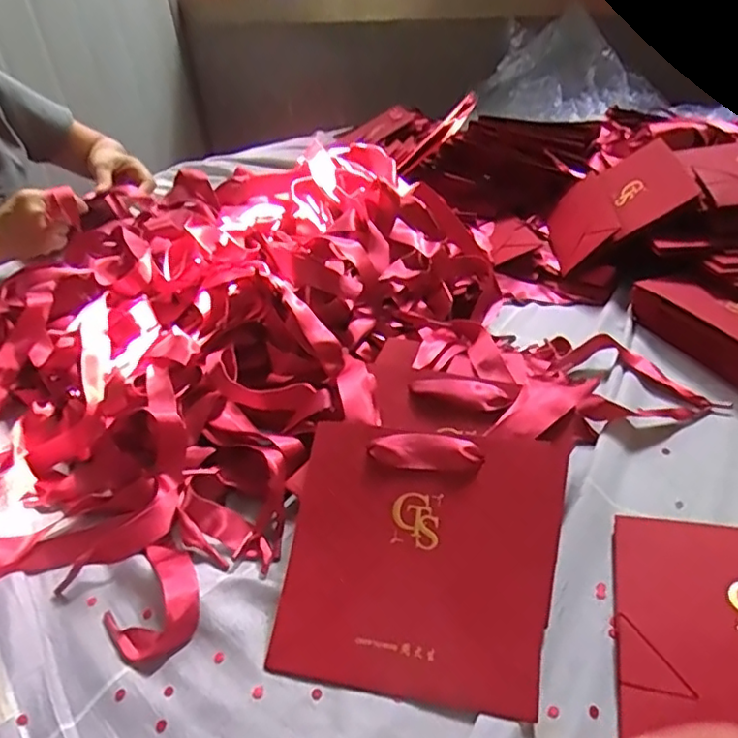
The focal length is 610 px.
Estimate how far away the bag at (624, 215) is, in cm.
62.9
